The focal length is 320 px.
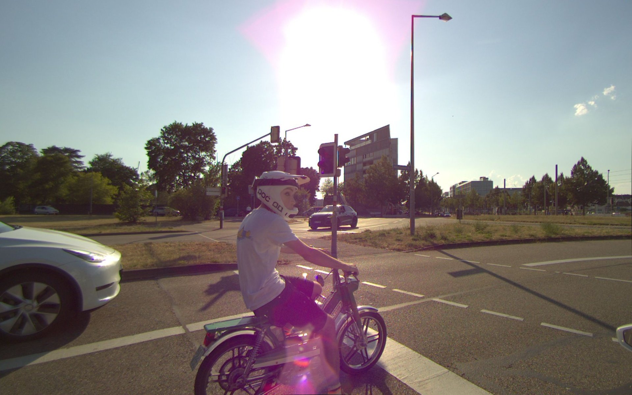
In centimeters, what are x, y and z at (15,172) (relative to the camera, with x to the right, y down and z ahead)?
(-6259, -535, 6697)

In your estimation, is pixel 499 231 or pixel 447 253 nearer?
pixel 447 253

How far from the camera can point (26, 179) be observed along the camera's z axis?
72.8 meters

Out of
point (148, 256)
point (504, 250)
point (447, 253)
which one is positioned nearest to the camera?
point (148, 256)

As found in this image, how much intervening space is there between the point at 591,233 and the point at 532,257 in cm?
885

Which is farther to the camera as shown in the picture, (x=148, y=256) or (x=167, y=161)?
(x=167, y=161)

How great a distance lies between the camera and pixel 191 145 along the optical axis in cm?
6687

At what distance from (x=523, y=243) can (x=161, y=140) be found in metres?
71.4

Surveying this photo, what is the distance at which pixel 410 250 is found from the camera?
9.91 metres

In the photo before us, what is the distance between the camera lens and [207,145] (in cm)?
7415

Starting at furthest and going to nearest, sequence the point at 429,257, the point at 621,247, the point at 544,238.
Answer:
the point at 544,238 → the point at 621,247 → the point at 429,257

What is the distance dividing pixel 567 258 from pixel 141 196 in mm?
27993

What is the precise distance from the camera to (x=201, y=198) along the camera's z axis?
105 ft

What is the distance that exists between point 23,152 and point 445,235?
94461mm

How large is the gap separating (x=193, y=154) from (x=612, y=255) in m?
69.2

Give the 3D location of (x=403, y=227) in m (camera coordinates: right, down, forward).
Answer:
(4.22, 1.31, 16.03)

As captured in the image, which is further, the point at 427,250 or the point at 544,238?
the point at 544,238

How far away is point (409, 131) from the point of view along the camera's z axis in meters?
14.3

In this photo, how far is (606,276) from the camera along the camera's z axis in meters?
6.63

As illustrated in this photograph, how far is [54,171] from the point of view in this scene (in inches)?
2728

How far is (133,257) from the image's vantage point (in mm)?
7520

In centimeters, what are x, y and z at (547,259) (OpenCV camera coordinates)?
(597, 151, 847)

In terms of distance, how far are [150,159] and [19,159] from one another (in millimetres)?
31804
